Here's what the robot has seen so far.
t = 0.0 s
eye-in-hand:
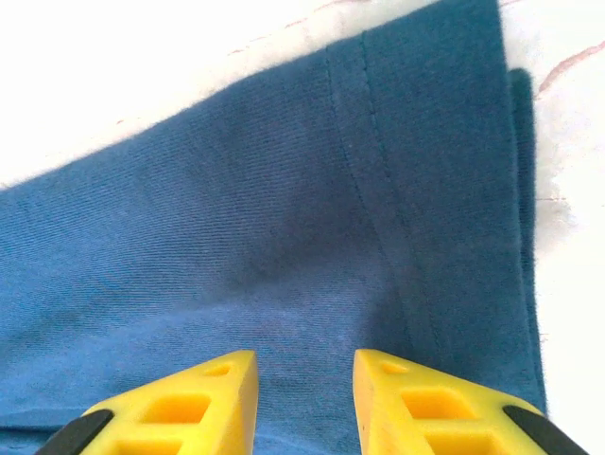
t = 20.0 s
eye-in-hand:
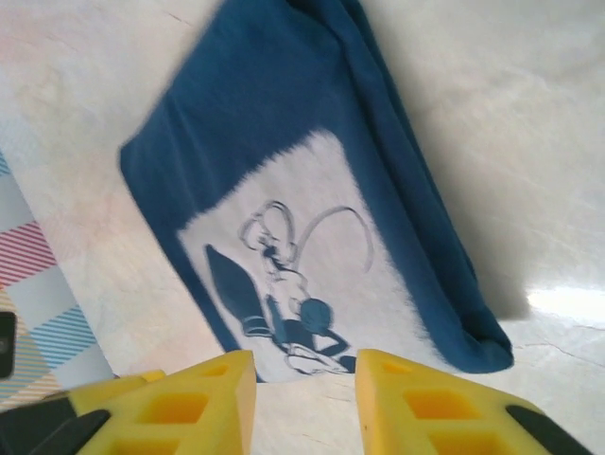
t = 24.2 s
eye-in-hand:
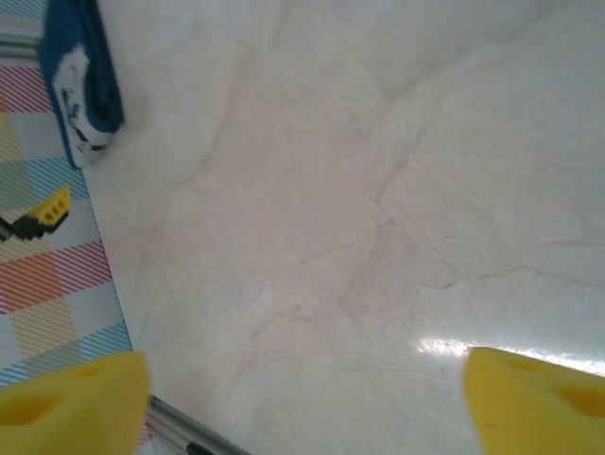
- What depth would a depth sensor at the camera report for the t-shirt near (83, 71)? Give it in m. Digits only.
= 0.492
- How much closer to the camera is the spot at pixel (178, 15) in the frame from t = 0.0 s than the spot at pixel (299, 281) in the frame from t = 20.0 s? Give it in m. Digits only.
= 0.131
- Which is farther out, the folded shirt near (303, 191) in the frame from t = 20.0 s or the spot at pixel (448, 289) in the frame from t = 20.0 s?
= folded shirt near (303, 191) in the frame from t = 20.0 s
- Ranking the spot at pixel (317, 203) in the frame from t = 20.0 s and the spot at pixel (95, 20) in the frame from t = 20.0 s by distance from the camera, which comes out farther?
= spot at pixel (95, 20) in the frame from t = 20.0 s
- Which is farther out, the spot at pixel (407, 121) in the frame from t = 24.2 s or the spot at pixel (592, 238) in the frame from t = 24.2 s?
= spot at pixel (407, 121) in the frame from t = 24.2 s
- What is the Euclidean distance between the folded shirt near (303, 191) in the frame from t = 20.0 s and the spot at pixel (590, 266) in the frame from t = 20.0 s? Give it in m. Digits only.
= 0.126
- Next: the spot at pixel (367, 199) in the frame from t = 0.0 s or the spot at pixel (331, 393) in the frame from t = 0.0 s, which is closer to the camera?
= spot at pixel (367, 199) in the frame from t = 0.0 s
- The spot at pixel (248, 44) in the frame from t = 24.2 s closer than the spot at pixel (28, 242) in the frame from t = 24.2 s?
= yes
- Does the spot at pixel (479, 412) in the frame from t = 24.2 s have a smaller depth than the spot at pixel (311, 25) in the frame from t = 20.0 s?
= yes
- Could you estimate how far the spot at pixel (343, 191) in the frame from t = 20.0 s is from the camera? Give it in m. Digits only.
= 0.169
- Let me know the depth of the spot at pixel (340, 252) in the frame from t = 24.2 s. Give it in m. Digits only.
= 0.287
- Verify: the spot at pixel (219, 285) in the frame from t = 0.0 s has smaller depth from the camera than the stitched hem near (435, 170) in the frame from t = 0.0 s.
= no
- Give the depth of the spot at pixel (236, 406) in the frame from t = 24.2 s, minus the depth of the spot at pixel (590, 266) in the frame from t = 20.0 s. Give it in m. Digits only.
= 0.321
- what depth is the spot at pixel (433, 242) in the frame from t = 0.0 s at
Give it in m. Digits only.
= 0.075
